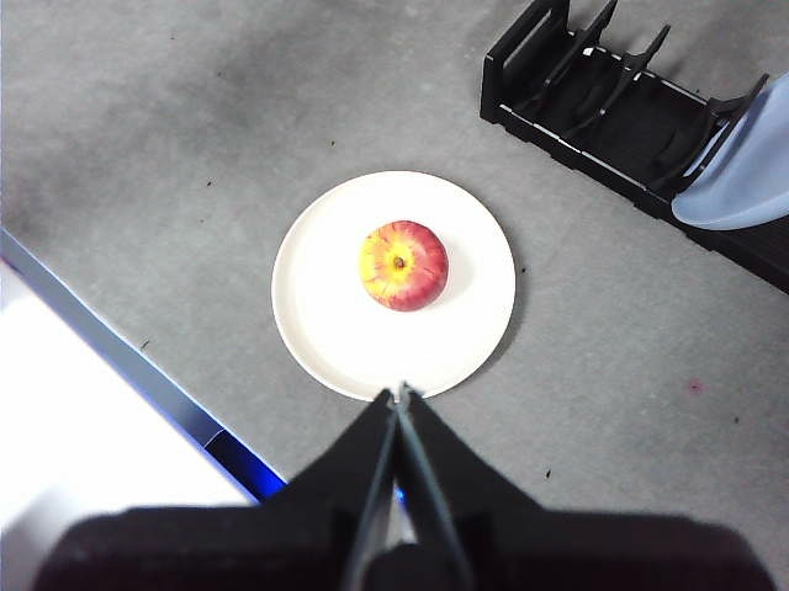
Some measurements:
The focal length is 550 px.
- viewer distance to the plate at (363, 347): 0.454 m.
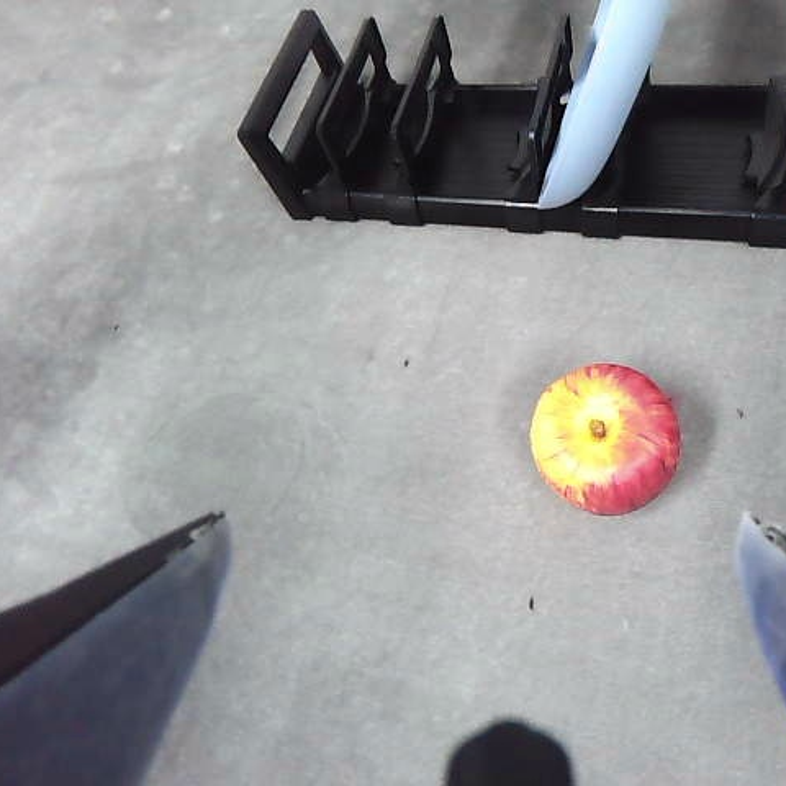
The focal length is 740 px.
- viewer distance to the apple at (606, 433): 0.340 m.
